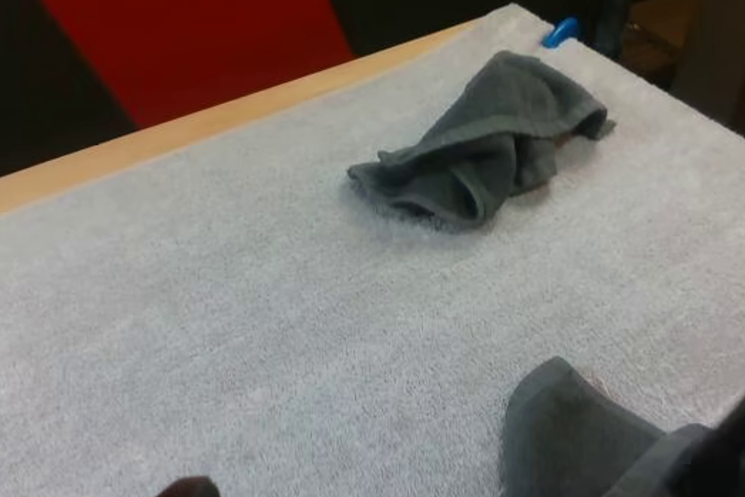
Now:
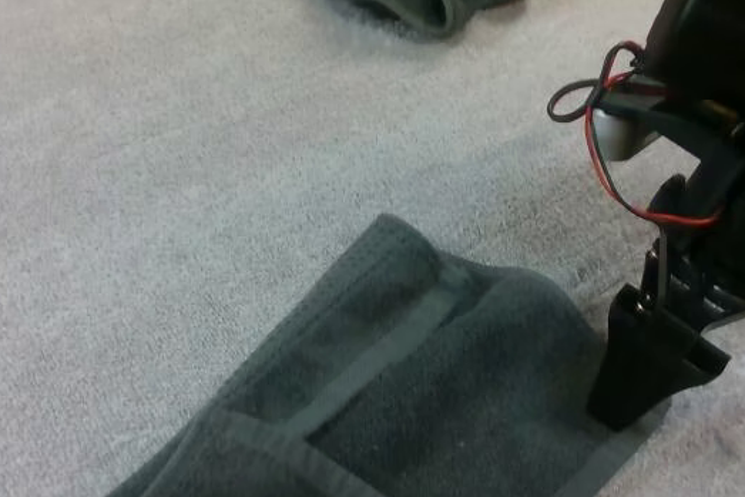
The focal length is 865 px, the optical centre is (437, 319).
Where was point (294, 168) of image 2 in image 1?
[348, 362]
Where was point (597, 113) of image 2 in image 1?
moved
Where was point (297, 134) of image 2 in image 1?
[348, 330]
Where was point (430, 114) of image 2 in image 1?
[470, 298]
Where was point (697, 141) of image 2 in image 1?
moved
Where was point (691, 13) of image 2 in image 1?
moved
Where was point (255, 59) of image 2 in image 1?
[307, 264]
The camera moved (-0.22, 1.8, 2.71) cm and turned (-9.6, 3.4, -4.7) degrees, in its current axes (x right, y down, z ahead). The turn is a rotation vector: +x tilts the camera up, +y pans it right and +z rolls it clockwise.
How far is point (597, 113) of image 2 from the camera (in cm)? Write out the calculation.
Same point in image 1: it moved, so can't triangulate
Depth ≈ 37.6 cm
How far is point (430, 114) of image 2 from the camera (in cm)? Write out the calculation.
Same point in image 1: (470, 298)
Lens distortion: small
Without the rotation = (470, 298) rotated by (9.6, -3.4, 4.7) degrees = (426, 152)
Disparity in y = 152 - 114 = 38 px
Pixels from centre = 152 - 319 = -167 px
Depth = (focal length * move down - pixels from centre * move ahead) / disparity = (865 * 1.8 - (-167) * 2.71) / 38 = (1557 - (-452.57)) / 38 = 2009.57 / 38 = 52.9 cm
